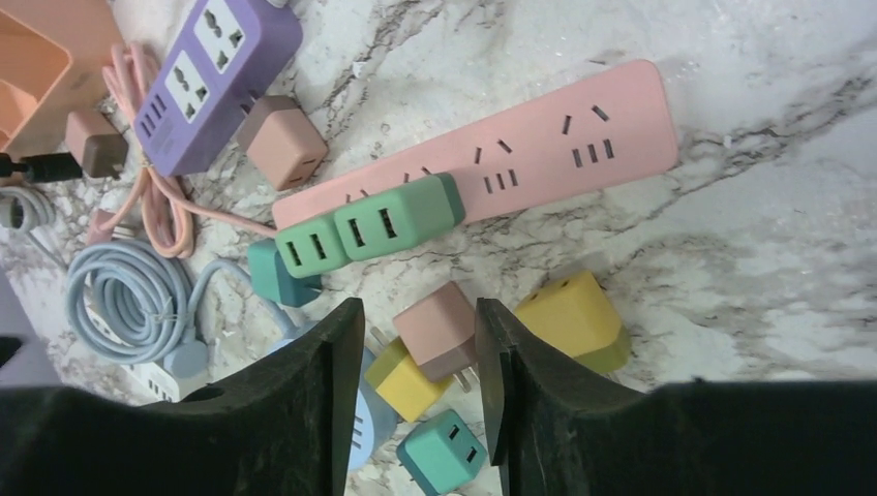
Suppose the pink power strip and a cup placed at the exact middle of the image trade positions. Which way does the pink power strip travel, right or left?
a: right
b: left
b
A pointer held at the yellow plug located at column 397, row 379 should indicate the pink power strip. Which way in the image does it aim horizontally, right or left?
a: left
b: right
b
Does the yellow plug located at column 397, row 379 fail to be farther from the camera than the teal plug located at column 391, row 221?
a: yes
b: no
b
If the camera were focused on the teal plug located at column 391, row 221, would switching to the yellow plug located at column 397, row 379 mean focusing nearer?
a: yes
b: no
b
